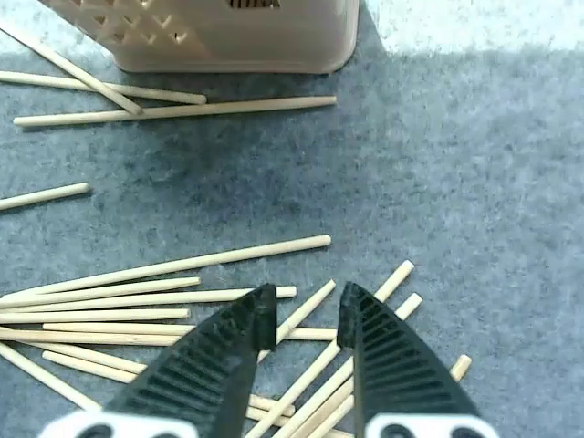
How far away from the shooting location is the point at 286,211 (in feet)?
0.714

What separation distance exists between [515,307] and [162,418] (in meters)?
0.174

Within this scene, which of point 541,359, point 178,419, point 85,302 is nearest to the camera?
point 178,419

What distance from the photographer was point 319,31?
0.189 metres

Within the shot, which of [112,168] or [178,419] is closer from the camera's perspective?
[178,419]

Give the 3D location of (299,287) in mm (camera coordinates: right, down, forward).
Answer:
(-1, 35, 212)

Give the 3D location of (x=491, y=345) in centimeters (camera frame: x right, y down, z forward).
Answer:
(9.0, 6.0, 19.6)

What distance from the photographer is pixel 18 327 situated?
0.769ft

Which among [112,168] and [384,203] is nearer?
[384,203]

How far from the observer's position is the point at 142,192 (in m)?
0.232

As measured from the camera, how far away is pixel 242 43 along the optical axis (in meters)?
0.203

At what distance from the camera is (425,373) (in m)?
0.091

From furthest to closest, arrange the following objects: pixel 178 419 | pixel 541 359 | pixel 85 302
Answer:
pixel 85 302
pixel 541 359
pixel 178 419

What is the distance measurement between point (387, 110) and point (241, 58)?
82 mm

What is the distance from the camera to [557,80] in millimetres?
203

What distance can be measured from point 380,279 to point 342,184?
52 millimetres

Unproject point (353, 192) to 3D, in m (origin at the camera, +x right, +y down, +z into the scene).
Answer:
(0.027, -0.014, 0.213)

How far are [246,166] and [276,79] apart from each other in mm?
51

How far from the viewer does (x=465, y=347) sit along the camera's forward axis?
19.8cm

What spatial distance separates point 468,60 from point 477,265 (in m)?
0.105

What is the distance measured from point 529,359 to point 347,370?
0.085 meters

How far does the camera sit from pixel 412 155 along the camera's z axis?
0.210 m
